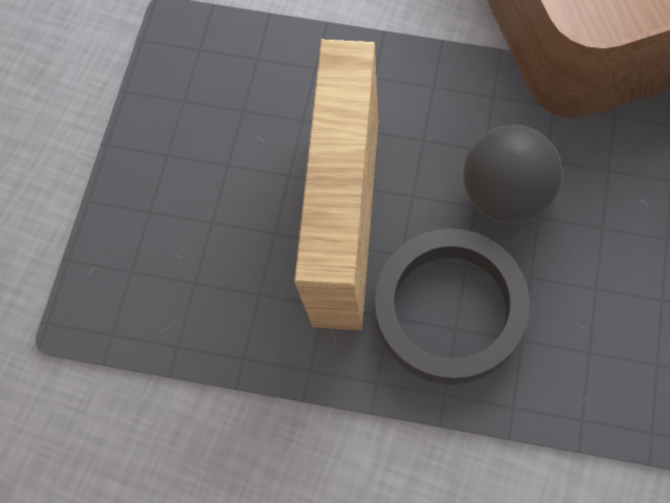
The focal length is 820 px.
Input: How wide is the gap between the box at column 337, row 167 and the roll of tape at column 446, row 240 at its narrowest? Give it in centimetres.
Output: roughly 0.8 cm
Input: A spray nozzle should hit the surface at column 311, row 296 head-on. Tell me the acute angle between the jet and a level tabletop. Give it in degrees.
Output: roughly 0 deg
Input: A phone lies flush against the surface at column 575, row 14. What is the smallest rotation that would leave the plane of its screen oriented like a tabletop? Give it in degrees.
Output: roughly 0 deg
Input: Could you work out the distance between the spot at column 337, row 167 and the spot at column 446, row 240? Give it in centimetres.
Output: roughly 10.6 cm
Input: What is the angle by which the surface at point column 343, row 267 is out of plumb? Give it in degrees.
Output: roughly 90 deg
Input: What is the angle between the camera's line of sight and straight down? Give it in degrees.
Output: roughly 20 deg
